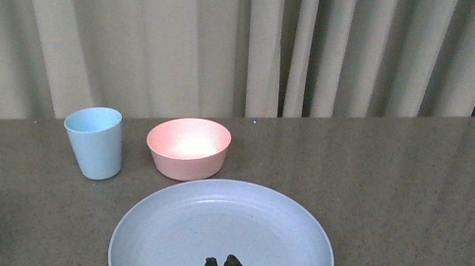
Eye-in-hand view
Does the left half of the photo contain less or more of the cup than the right half?
Answer: more
Suppose the image is cut down the middle and the two halves trade places. Would the cup then sit in the right-hand half?
Answer: yes
